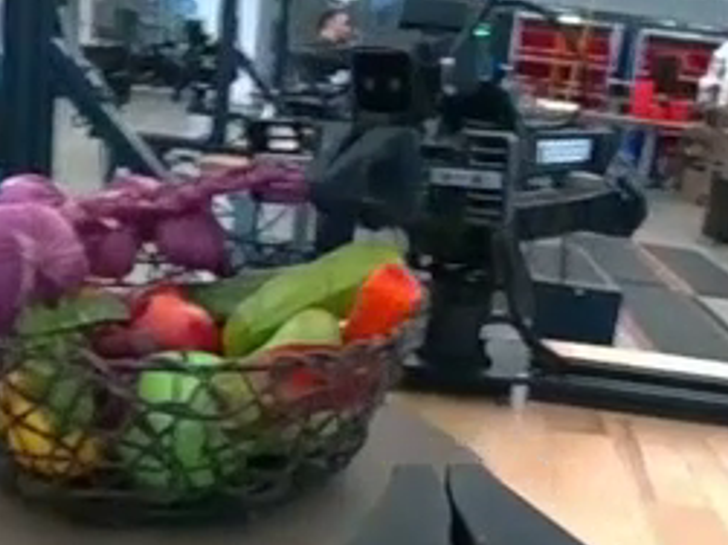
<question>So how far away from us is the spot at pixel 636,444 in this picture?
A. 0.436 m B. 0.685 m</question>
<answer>B</answer>
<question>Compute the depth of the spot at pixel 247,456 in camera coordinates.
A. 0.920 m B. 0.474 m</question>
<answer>B</answer>
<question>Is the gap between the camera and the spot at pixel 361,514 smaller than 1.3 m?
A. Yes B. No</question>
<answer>A</answer>
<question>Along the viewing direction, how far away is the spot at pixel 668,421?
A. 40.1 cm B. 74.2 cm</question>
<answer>B</answer>
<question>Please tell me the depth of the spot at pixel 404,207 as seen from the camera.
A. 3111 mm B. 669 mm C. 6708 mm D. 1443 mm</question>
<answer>B</answer>
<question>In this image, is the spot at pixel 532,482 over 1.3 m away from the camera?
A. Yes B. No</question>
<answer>B</answer>
